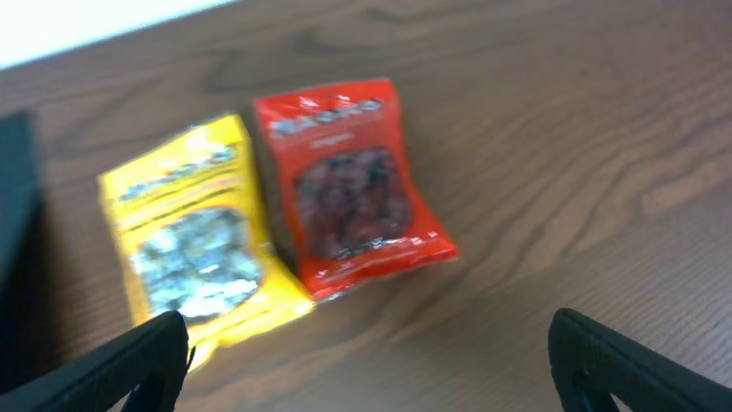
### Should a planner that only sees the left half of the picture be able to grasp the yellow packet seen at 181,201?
yes

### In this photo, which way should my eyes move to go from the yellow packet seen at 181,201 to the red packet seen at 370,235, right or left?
right

